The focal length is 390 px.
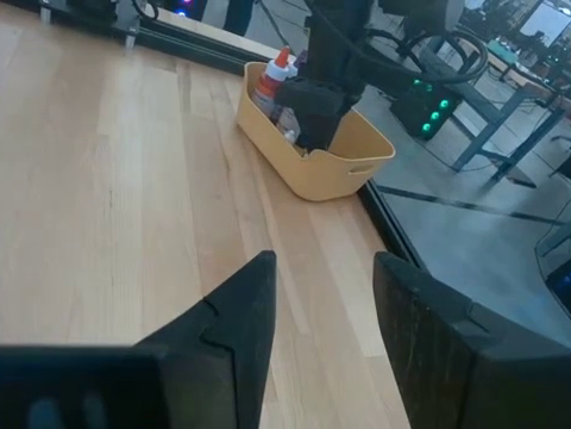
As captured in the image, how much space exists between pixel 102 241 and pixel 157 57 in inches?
14.95

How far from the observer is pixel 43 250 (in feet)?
0.935

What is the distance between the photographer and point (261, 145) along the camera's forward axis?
1.623 feet

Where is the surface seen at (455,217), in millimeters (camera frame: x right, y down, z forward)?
(1165, 20, 2634)

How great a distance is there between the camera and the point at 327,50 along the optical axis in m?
0.378

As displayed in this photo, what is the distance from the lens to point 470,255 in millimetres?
2344

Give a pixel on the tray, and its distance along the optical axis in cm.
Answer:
[324, 155], 42.8 cm

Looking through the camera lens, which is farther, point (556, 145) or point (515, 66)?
point (556, 145)

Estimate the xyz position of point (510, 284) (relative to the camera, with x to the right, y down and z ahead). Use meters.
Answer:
(1.360, 0.419, 2.303)

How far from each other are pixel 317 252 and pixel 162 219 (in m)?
0.164

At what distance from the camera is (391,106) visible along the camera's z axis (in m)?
3.660

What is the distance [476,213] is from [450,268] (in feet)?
2.997

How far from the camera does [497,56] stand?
3018 mm

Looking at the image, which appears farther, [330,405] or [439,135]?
[439,135]

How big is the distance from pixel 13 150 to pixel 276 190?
265 mm

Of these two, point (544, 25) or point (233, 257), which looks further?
point (544, 25)

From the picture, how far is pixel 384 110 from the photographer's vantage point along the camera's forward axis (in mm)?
3602

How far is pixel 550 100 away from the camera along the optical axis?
308.9cm
